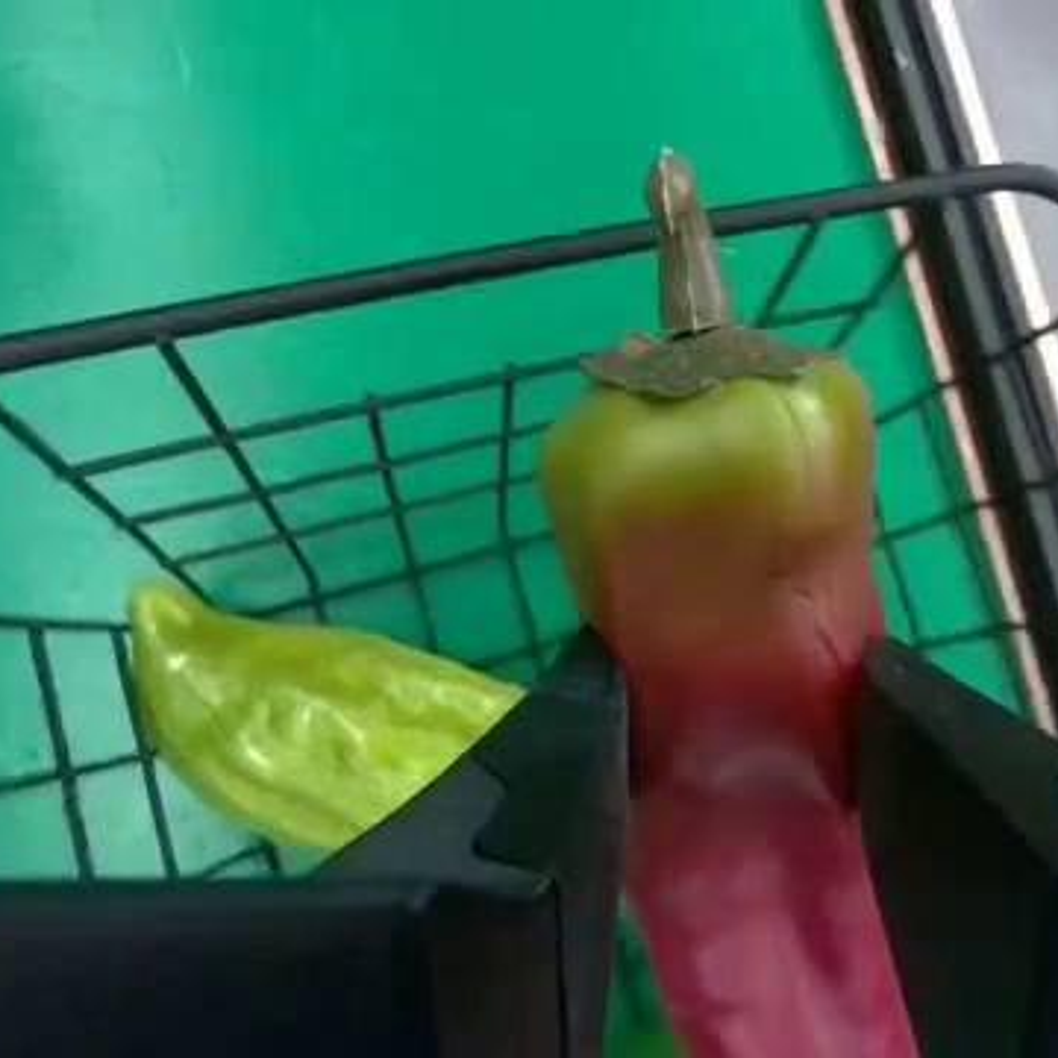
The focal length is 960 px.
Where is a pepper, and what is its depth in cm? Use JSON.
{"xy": [709, 456], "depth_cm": 9.2}
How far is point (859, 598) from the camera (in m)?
0.099
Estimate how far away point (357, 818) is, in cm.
19.4
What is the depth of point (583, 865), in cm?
7.0
